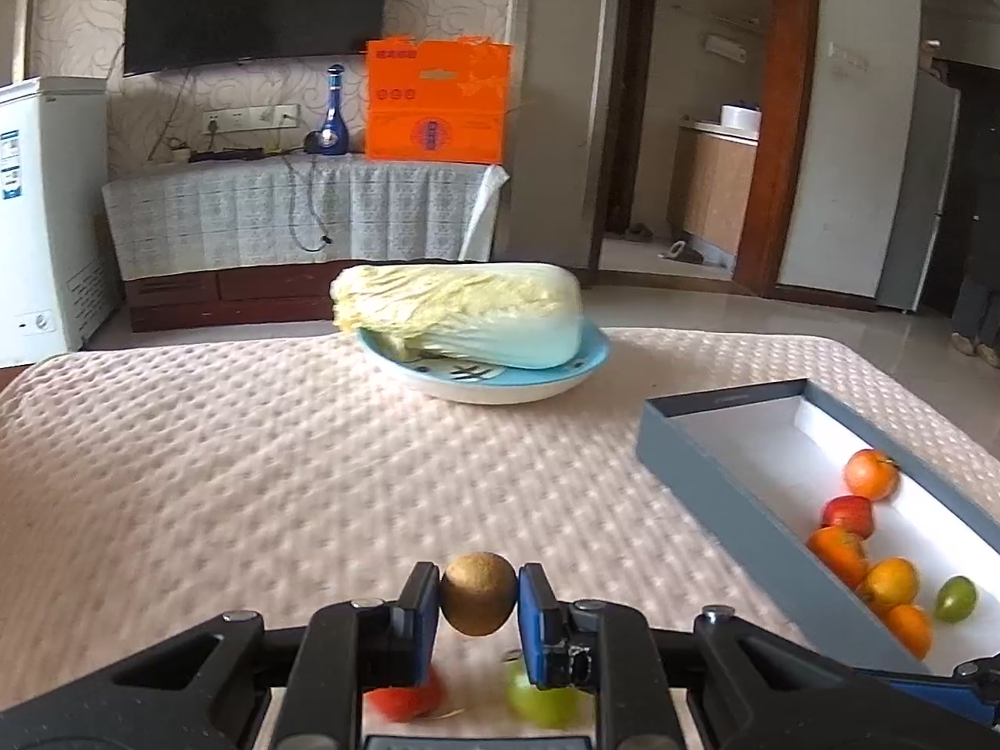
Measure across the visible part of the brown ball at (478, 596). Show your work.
True size ≈ 2.2 cm
Edge pixels: (478, 553), (478, 637)
Apparent size = 637 - 553 = 84 px
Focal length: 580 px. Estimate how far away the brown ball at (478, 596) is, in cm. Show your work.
Distance = focal length · true size / apparent size = 580 · 2.2 / 84 = 15.2 cm
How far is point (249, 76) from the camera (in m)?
1.63
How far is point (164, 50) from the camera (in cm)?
142.4
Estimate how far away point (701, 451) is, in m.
0.31
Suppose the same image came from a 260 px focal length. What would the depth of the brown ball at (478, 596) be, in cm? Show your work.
Distance = focal length · true size / apparent size = 260 · 2.2 / 84 = 6.8 cm
